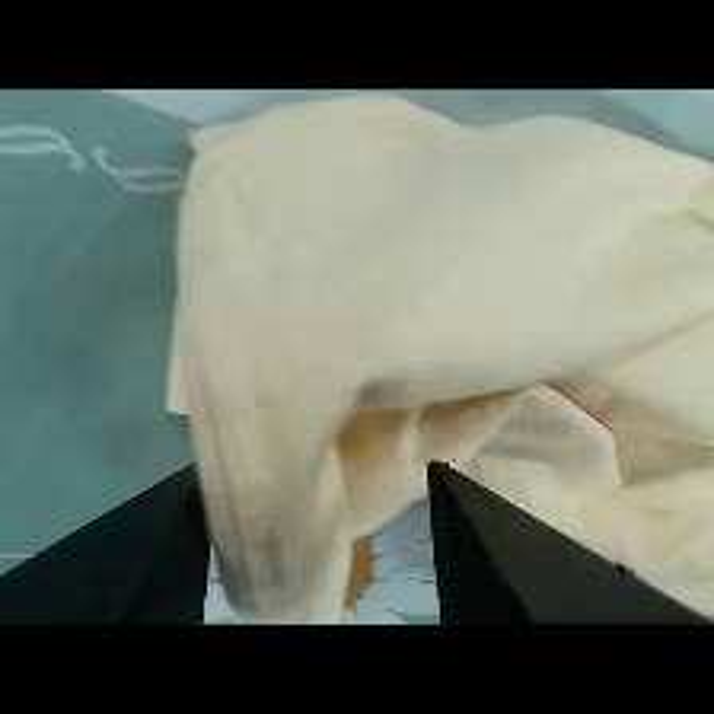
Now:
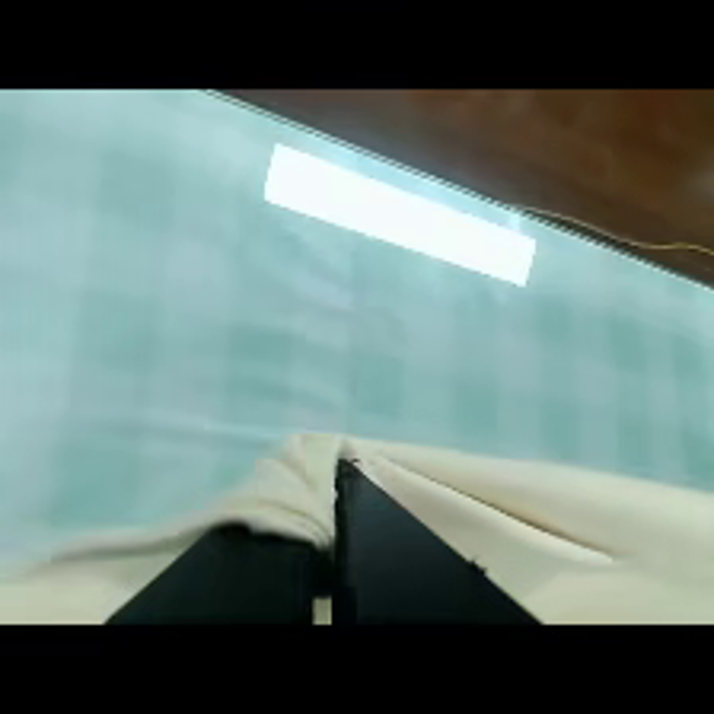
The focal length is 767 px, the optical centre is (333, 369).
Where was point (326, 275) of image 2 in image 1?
out of view
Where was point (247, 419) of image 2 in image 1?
out of view
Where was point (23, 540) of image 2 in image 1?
out of view
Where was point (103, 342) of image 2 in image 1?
out of view
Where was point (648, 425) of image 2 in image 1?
out of view
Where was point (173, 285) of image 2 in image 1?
out of view
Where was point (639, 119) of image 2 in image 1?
out of view
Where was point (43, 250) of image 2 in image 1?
out of view
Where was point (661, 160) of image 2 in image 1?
out of view
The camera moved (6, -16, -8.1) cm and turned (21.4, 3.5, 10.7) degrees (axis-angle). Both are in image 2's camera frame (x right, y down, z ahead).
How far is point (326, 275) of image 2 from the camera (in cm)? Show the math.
Match in image 1: out of view, so can't triangulate
Depth ≈ 46.0 cm
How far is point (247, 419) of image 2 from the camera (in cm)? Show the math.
Match in image 1: out of view, so can't triangulate
Depth ≈ 40.7 cm
